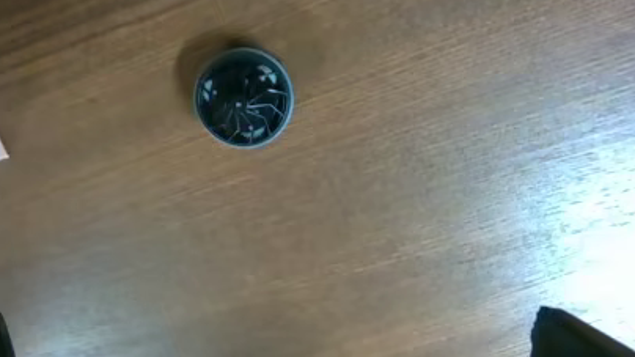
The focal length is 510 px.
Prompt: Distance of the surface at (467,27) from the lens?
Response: Roughly 10.8 in.

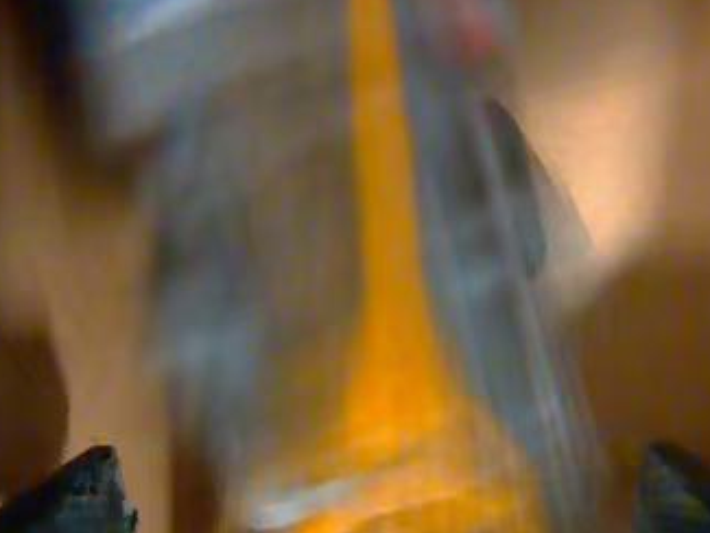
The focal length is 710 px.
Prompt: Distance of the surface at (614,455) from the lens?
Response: Roughly 8.0 in.

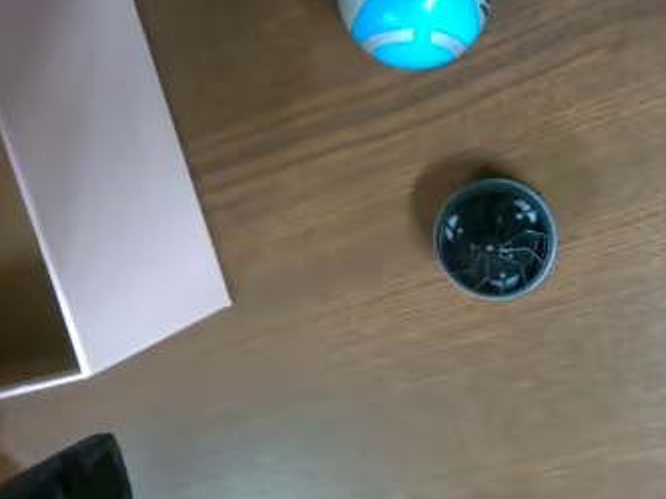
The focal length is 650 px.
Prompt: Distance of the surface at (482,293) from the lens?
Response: Roughly 10.9 in.

